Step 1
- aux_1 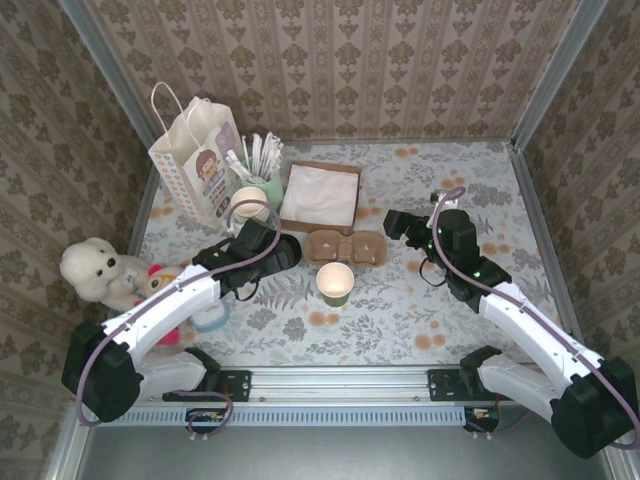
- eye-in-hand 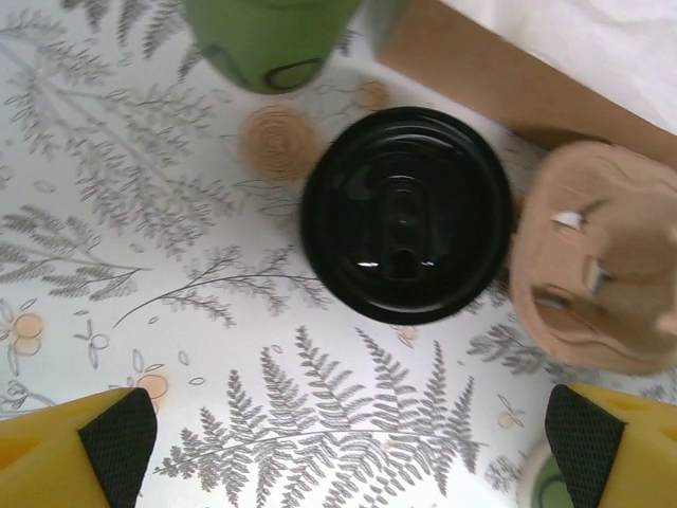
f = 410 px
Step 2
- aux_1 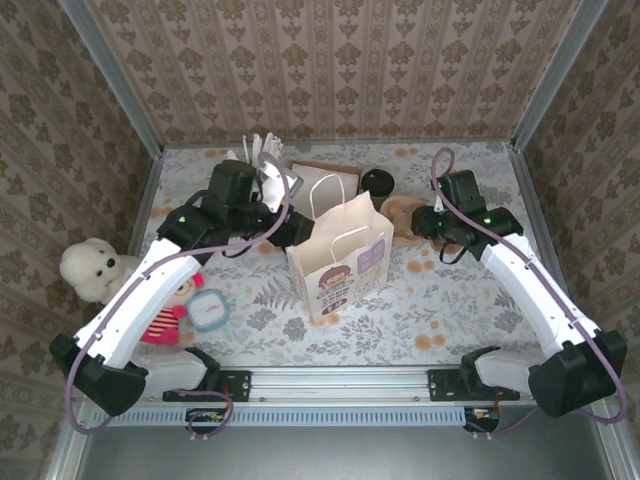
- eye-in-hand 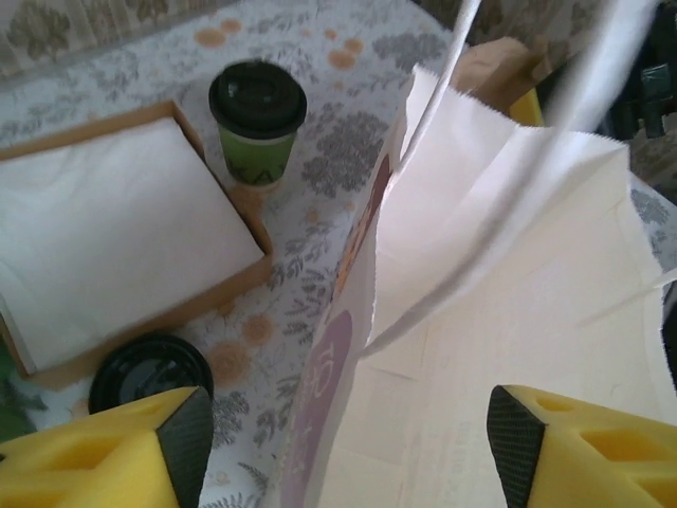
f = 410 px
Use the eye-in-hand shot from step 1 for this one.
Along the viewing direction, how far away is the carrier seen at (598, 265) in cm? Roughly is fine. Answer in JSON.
{"estimate_cm": 24}
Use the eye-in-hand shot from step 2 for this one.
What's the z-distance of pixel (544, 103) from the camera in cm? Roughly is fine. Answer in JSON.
{"estimate_cm": 25}
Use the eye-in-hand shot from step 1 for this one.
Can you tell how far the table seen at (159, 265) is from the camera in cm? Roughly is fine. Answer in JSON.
{"estimate_cm": 19}
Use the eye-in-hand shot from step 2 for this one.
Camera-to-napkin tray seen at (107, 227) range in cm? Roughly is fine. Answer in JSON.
{"estimate_cm": 36}
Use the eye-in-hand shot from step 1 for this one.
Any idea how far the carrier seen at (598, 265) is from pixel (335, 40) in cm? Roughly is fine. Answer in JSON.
{"estimate_cm": 19}
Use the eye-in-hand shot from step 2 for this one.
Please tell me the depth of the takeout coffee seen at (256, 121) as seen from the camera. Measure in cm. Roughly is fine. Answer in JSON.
{"estimate_cm": 36}
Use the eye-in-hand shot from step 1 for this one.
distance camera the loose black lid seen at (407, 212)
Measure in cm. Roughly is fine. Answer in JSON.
{"estimate_cm": 20}
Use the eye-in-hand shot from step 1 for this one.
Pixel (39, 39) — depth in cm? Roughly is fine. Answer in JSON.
{"estimate_cm": 19}
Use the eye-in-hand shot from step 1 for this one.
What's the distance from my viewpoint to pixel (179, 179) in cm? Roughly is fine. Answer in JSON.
{"estimate_cm": 20}
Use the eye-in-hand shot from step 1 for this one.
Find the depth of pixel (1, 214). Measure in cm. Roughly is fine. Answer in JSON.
{"estimate_cm": 18}
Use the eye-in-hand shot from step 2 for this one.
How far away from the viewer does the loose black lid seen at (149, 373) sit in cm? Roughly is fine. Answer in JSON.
{"estimate_cm": 34}
